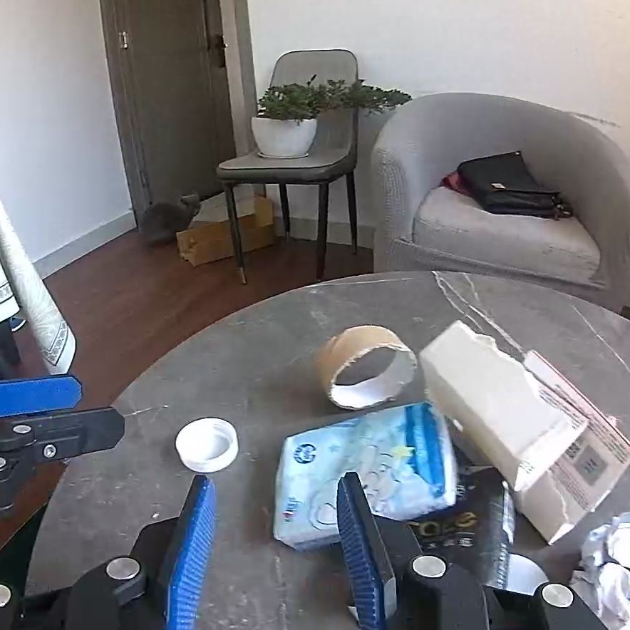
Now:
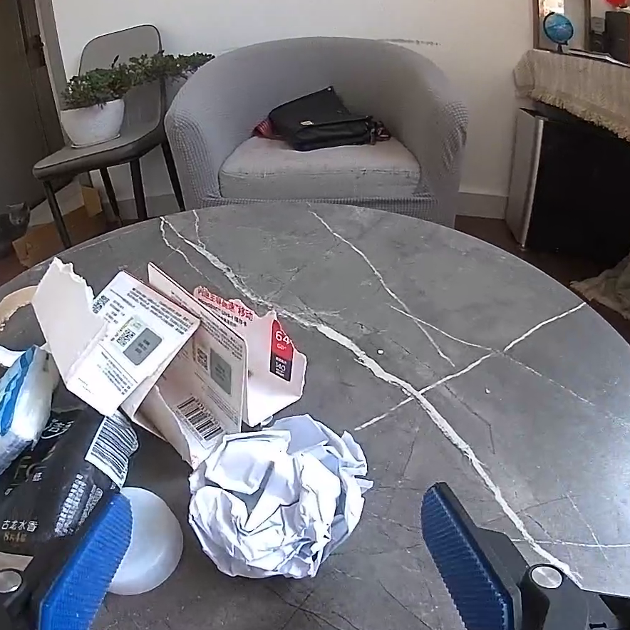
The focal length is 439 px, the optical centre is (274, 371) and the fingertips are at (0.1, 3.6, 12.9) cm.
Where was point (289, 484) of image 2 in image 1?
out of view
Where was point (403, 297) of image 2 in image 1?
out of view
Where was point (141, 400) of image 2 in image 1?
[535, 480]
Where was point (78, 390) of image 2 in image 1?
[522, 470]
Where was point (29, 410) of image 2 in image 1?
[452, 476]
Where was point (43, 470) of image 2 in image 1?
[472, 536]
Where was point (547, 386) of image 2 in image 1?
out of view
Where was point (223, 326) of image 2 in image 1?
[610, 431]
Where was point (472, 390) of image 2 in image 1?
out of view
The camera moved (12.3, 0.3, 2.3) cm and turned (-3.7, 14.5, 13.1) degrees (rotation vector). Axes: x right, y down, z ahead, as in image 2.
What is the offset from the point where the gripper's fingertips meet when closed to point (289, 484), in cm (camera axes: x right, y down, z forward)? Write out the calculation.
Match in image 1: out of view, so can't triangulate
Estimated depth: about 11.3 cm
Right of the camera = (x - centre x) * depth / focal length = (289 - 274) * 11.3 / 439 = 0.4 cm
Down from the camera = (y - centre y) * depth / focal length = (484 - 371) * 11.3 / 439 = 2.9 cm
From the fingertips = (right, down, depth) - fingertips = (0.4, 2.9, 11.3) - (0.1, 3.6, 12.9) = (0.3, -0.7, -1.6) cm
If I closed now, would that point be between the fingertips? maybe
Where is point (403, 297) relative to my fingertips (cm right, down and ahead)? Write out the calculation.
Match in image 1: out of view, so can't triangulate
Estimated depth: about 24.1 cm
Right of the camera: about 7.3 cm
Down from the camera: about -4.2 cm
From the fingertips = (right, down, depth) - fingertips = (7.3, -4.2, 24.1) - (0.1, 3.6, 12.9) = (7.2, -7.8, 11.2) cm
If I closed now, would that point be between the fingertips? no
